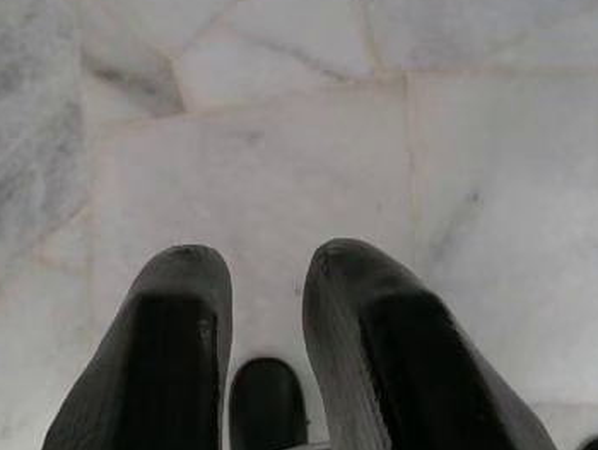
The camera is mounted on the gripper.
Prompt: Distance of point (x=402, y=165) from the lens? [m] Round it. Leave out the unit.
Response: 0.70

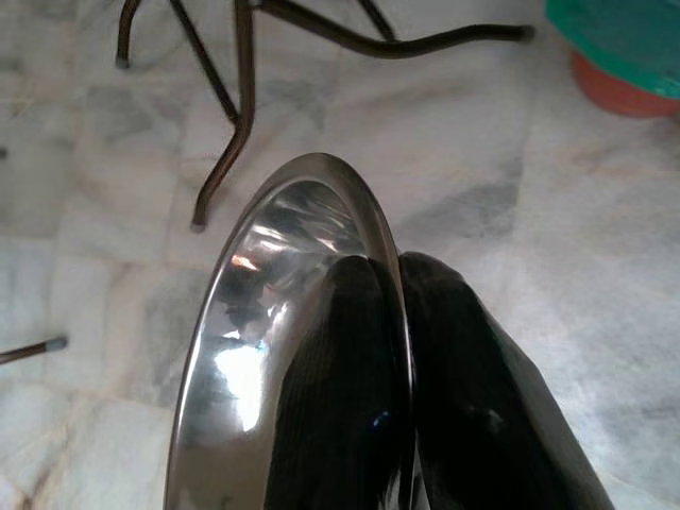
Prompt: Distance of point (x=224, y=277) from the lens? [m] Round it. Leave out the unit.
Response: 0.21

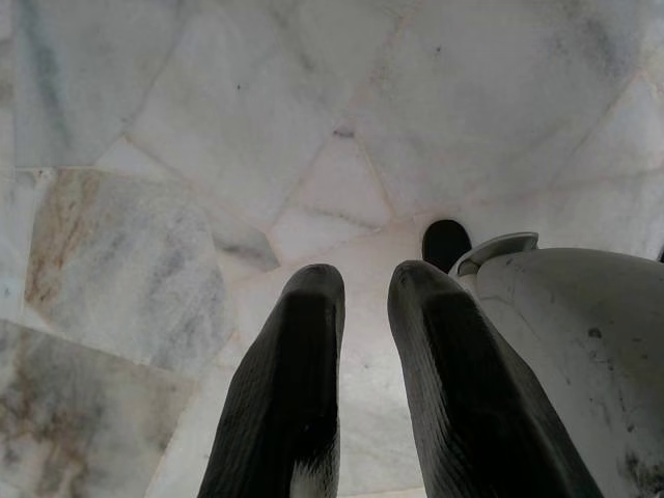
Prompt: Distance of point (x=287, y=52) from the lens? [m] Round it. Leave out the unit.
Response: 0.66

